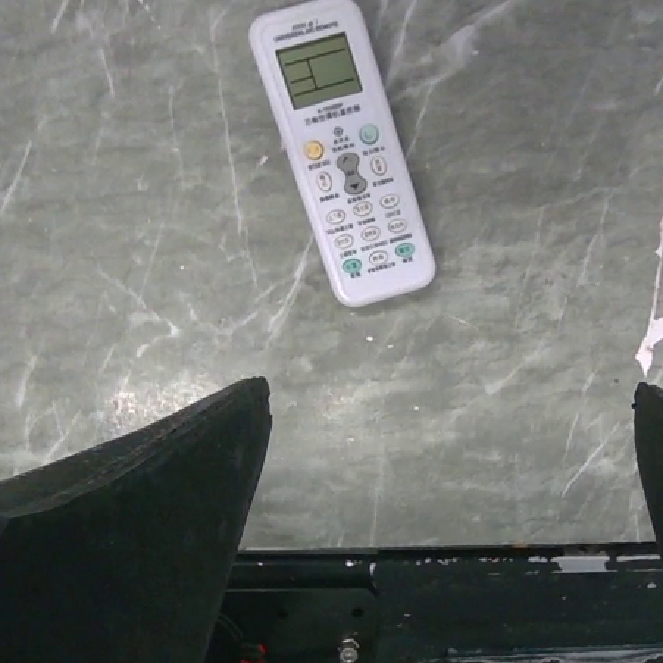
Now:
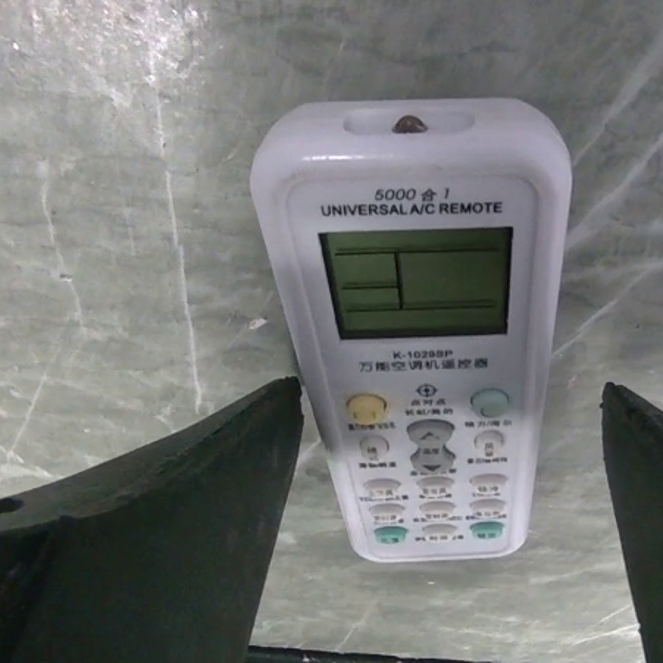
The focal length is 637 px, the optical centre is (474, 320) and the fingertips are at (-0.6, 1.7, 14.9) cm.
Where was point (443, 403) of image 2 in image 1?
[348, 139]
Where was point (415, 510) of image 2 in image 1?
[359, 239]
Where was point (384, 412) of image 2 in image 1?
[322, 152]
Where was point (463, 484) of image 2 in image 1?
[378, 206]
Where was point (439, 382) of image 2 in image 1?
[342, 124]
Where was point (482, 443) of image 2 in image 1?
[375, 167]
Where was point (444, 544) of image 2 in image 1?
[387, 274]
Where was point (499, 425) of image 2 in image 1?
[379, 151]
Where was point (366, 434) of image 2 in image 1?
[318, 172]
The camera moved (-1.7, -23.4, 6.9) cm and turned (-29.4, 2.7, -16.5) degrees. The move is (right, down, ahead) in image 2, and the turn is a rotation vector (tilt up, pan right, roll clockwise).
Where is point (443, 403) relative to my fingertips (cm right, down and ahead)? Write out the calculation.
Same point in image 1: (348, 139)
Lens distortion: small
Without the rotation = (348, 139) rotated by (29.4, -2.7, 16.5) degrees = (401, -376)
Parallax in y = -376 - 403 = -779 px
Pixels from centre = -376 - 320 = -696 px
Depth = (focal length × move down - pixels from centre × move ahead) / parallax = (637 × (-23.4) - (-696) × 6.9) / (-779) = (-14905.8 - (-4802.4)) / (-779) = -10103.4 / (-779) = 13.0 cm
Right of the camera = (x - centre x) × depth / focal length = (443 - 474) × 13.0 / 637 = -0.6 cm
Down from the camera = (y - centre y) × depth / focal length = (403 - 320) × 13.0 / 637 = 1.7 cm
Offset = (right, down, depth) - fingertips = (-0.6, 1.7, 13.0) - (-0.6, 1.7, 14.9) = (0.0, 0.0, -1.9) cm
Would the fingertips close on that exact spot? maybe
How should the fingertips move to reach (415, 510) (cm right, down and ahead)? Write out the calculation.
Same point in image 1: (359, 239)
Lens distortion: small
Without the rotation = (359, 239) rotated by (29.4, -2.7, 16.5) degrees = (385, -199)
Parallax in y = -199 - 510 = -709 px
Pixels from centre = -199 - 320 = -519 px
Depth = (focal length × move down - pixels from centre × move ahead) / parallax = (637 × (-23.4) - (-519) × 6.9) / (-709) = (-14905.8 - (-3581.1)) / (-709) = -11324.7 / (-709) = 16.0 cm
Right of the camera = (x - centre x) × depth / focal length = (415 - 474) × 16.0 / 637 = -1.5 cm
Down from the camera = (y - centre y) × depth / focal length = (510 - 320) × 16.0 / 637 = 4.8 cm
Offset = (right, down, depth) - fingertips = (-1.5, 4.8, 16.0) - (-0.6, 1.7, 14.9) = (-0.9, 3.1, 1.1) cm
Would the fingertips close on that exact spot? no
